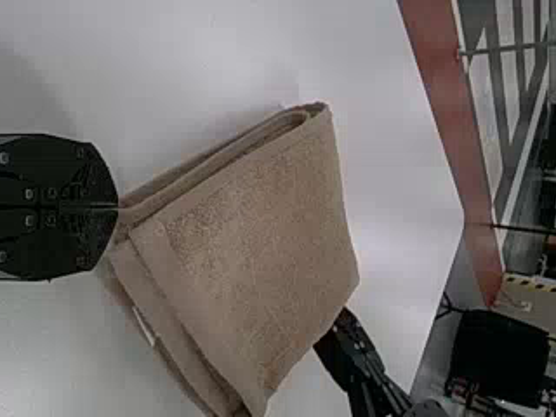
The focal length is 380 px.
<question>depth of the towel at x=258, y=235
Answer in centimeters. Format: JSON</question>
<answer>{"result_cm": 25.7}</answer>
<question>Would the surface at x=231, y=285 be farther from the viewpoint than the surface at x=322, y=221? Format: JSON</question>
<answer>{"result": false}</answer>
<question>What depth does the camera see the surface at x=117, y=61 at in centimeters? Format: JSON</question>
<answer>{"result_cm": 20.1}</answer>
